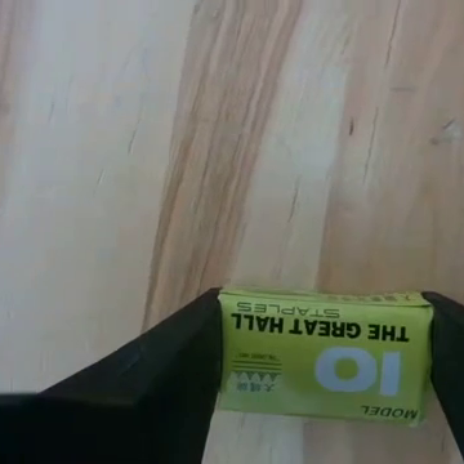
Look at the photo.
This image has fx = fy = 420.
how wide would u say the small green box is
2.7 centimeters

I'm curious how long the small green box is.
4.5 centimeters

